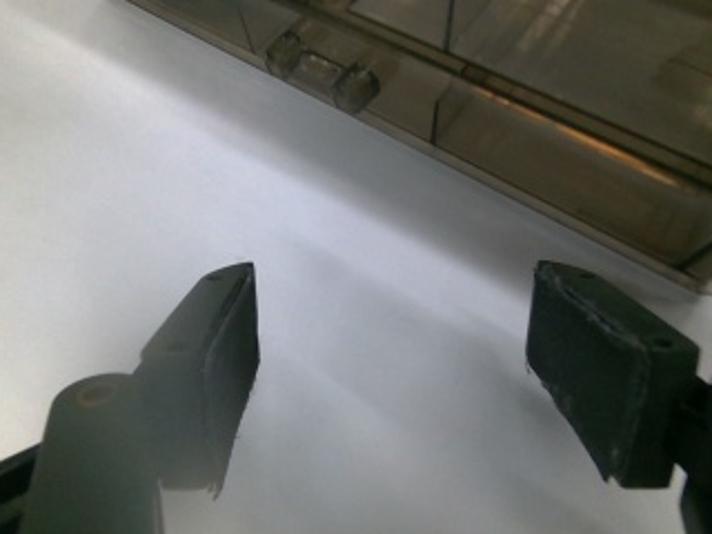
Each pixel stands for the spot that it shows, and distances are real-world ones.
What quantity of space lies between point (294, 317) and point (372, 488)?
0.046 meters

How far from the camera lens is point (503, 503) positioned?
107 millimetres

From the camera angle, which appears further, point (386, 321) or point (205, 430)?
point (386, 321)

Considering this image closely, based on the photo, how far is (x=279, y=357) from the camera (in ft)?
0.410

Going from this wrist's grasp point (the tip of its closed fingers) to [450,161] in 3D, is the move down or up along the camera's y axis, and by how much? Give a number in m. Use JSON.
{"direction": "up", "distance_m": 0.037}

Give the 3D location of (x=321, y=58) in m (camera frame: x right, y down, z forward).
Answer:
(-0.010, -0.059, 0.137)

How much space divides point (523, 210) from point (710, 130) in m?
0.051

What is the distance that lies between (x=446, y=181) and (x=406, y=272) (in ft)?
0.101

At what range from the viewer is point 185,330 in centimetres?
7.3

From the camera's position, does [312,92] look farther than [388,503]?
Yes

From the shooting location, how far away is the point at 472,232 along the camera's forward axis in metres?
0.134

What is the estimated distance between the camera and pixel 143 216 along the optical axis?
14.6cm

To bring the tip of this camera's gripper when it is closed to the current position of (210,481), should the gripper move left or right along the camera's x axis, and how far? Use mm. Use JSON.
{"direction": "left", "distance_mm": 30}

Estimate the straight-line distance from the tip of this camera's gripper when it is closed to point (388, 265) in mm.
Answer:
21

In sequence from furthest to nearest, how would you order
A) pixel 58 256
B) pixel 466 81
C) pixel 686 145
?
pixel 58 256 → pixel 466 81 → pixel 686 145

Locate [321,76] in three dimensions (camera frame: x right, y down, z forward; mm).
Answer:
(-10, -54, 137)

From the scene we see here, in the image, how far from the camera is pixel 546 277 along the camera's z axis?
0.281 ft

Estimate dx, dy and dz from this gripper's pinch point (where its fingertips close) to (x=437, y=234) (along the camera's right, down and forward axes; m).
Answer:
(0.015, -0.015, 0.022)

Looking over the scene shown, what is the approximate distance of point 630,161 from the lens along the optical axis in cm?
10.4

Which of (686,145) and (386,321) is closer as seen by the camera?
(686,145)

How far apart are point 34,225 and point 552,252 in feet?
0.504

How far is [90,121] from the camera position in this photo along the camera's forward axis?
0.163 metres

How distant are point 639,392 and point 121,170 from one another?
15.2 centimetres

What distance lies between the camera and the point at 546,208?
0.435 ft

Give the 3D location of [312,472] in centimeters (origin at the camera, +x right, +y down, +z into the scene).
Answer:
(-1.0, 4.8, 11.3)

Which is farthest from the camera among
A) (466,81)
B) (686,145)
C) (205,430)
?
(466,81)
